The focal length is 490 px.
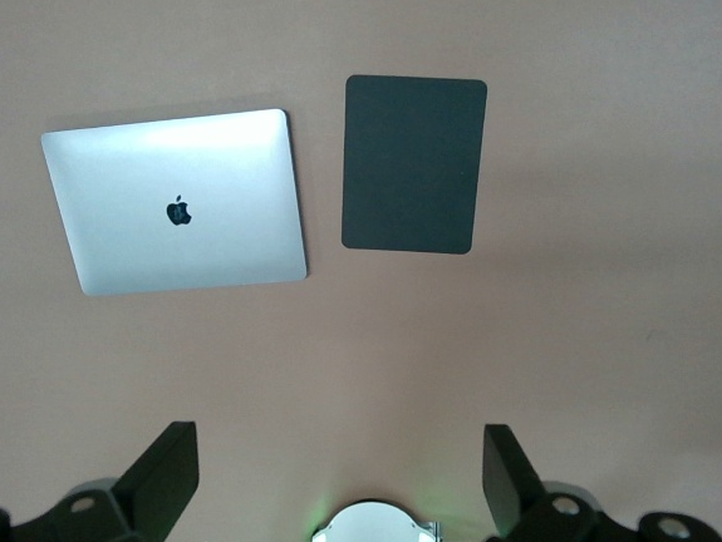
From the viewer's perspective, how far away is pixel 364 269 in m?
0.632

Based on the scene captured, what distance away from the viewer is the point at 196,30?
0.558 meters

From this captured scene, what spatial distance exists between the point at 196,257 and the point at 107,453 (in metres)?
0.356

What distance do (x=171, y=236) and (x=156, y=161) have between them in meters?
0.095

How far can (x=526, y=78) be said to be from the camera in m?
0.555

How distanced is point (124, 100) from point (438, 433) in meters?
0.603

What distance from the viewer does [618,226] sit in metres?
0.599

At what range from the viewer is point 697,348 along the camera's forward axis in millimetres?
642

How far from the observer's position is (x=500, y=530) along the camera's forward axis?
0.405 ft

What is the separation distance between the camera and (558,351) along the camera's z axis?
2.145 ft

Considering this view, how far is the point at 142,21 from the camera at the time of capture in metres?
0.558

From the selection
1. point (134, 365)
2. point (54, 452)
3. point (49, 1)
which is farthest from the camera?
point (54, 452)

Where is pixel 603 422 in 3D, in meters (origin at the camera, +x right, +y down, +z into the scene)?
(0.344, 0.215, 0.683)

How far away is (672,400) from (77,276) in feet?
2.731

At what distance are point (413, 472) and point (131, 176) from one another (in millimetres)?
566

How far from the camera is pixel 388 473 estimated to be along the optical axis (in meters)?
0.726

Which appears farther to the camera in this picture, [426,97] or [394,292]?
[394,292]

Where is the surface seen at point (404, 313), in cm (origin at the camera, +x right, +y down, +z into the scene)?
(5.9, 5.6, 64.8)

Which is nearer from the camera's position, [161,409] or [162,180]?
[162,180]

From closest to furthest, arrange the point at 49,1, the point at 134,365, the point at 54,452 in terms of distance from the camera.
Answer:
the point at 49,1 < the point at 134,365 < the point at 54,452

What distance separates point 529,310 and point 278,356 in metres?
0.345

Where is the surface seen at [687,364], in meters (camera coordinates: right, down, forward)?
(0.445, 0.127, 0.650)
